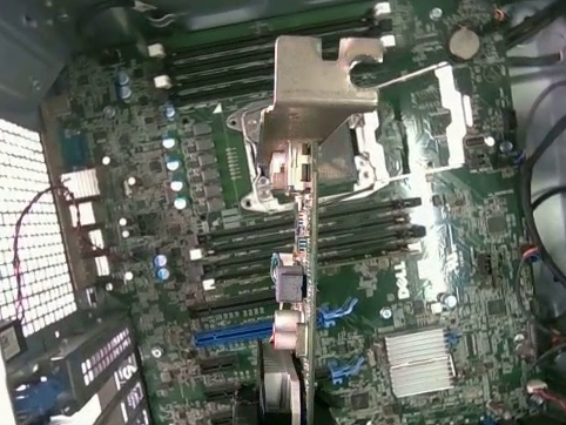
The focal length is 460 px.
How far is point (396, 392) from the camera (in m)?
0.329
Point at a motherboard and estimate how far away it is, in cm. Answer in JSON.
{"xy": [423, 330], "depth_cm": 32.5}
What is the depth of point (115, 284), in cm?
32.2
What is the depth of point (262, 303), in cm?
32.4
